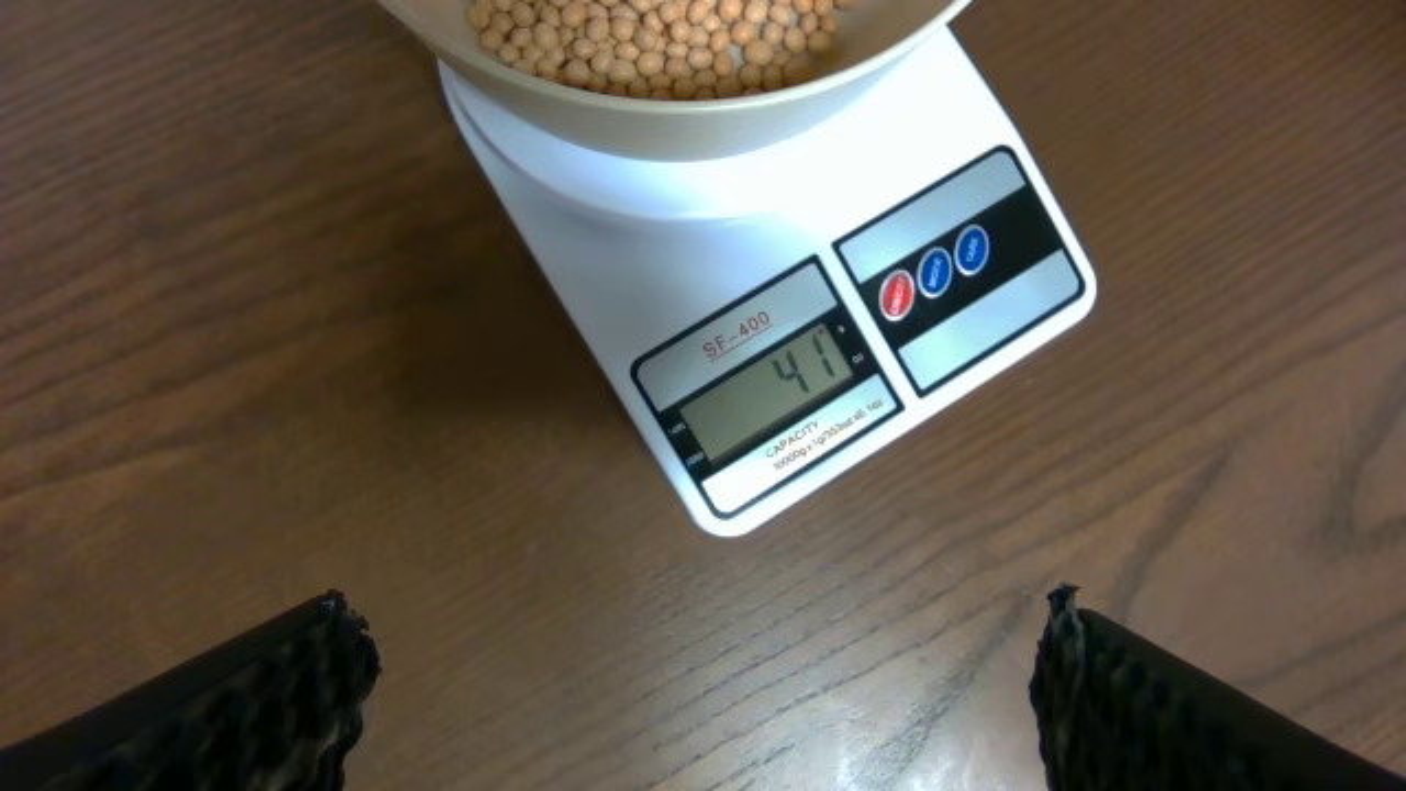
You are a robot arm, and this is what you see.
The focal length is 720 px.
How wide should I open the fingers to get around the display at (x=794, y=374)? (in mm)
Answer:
Maybe 19 mm.
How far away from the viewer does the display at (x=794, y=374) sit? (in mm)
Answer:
It's about 216 mm away.
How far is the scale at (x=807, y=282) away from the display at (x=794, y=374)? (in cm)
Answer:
Around 2.8 cm.
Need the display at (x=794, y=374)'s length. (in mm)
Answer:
50 mm end to end.
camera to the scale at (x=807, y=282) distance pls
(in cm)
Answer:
Around 21.7 cm.
